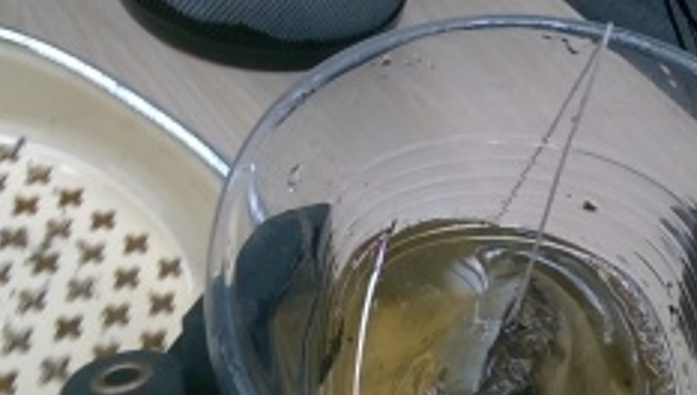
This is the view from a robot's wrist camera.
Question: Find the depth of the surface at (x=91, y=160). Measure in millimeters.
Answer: 206 mm

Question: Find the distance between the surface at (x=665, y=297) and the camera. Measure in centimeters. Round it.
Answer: 12 cm

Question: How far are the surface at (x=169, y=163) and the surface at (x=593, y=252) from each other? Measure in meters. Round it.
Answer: 0.12 m

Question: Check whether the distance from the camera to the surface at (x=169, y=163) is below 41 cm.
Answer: Yes

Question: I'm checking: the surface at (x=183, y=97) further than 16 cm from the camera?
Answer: Yes

